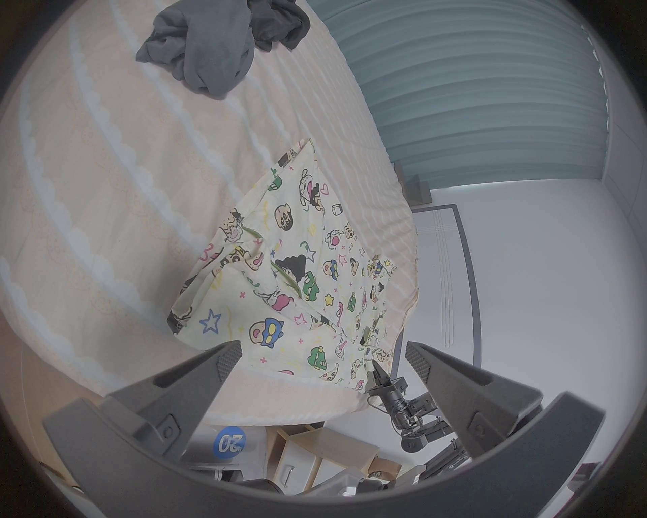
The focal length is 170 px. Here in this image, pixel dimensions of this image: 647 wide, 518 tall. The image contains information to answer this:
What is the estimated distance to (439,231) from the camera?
1.172m

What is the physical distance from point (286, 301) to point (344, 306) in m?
0.203

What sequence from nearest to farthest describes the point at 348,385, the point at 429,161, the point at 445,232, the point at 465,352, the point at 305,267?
the point at 305,267
the point at 348,385
the point at 465,352
the point at 445,232
the point at 429,161

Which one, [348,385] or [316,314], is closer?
[316,314]

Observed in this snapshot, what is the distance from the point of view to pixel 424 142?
3.889 ft

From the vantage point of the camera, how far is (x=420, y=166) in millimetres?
1394

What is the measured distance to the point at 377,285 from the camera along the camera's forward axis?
0.558m

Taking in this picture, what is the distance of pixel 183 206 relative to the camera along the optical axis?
0.449ft

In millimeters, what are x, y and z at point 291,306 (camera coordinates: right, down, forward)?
(-40, 59, 215)

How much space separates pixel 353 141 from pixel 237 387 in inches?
27.39

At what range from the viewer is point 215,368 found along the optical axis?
0.067 m

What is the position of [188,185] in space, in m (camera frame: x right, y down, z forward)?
(-0.134, -0.074, 0.140)

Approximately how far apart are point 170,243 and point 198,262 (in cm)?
3.2

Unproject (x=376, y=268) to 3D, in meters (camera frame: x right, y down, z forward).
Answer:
(0.171, 0.030, 0.537)

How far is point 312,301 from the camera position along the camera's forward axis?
0.934ft

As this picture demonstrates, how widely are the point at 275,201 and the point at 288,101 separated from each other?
0.232 meters

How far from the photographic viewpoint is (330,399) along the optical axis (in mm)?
319

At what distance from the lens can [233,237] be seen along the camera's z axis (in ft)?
0.594

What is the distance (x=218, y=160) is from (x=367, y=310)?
49.5 centimetres

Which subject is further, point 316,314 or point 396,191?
point 396,191

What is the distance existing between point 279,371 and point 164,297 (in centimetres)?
16.8

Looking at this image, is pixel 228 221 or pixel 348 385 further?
pixel 348 385

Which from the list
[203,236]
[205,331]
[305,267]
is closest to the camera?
[205,331]
